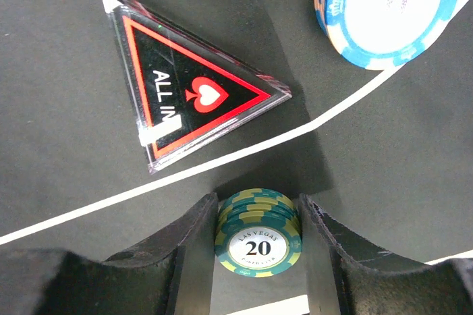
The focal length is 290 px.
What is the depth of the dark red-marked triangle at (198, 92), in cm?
10.3
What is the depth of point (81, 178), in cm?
14.2
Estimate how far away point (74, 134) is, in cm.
12.8
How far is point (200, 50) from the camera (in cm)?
10.4
